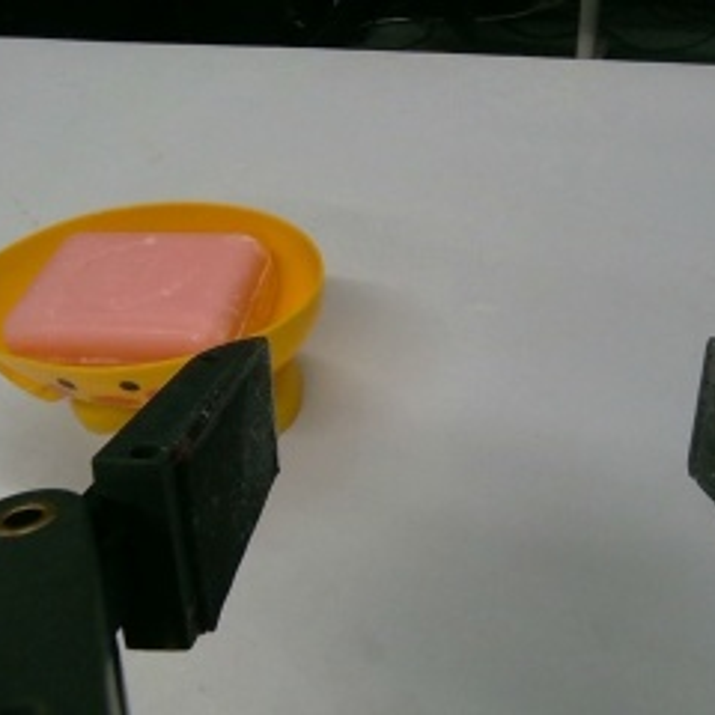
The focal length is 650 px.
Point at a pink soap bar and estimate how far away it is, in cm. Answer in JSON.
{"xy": [141, 296], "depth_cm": 20.4}
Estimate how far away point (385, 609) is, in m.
0.190
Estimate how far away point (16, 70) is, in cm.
43.9
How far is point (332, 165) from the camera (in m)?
0.329
